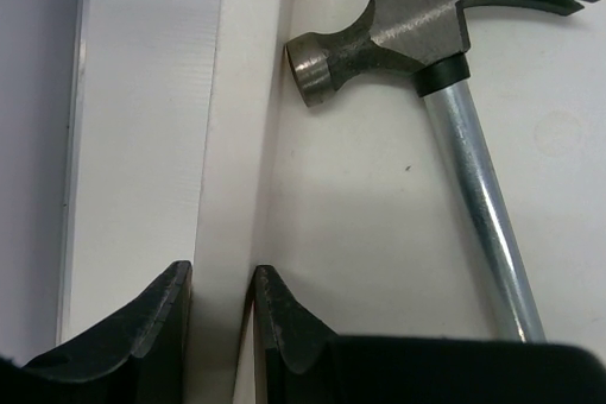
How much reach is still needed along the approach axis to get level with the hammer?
~3.2 centimetres
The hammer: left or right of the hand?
Right
